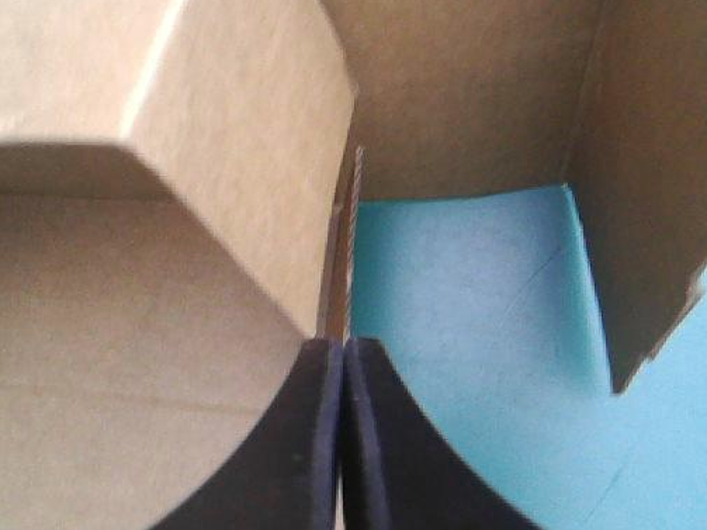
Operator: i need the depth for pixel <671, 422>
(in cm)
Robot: ~30.7 cm.
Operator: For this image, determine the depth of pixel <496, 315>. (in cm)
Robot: ~32.5 cm.
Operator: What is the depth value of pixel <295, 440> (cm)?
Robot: ~8.7 cm.
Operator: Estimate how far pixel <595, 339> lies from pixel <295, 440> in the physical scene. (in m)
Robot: ~0.257 m.
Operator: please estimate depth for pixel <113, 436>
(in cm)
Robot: ~32.2 cm.
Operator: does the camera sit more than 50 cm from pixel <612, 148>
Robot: No.
